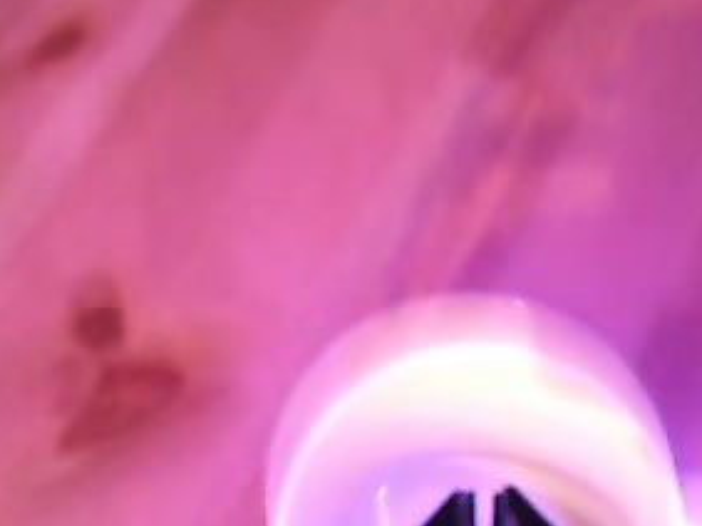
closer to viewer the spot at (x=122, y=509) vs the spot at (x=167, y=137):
The spot at (x=122, y=509).
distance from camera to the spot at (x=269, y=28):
15 inches.
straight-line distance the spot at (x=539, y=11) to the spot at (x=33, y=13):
7 inches.
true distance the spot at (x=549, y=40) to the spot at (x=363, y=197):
3 inches.
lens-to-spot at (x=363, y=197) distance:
14 inches.
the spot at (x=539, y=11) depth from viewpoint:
15 inches.
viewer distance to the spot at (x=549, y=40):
15 inches.
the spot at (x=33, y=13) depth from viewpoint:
16 inches.
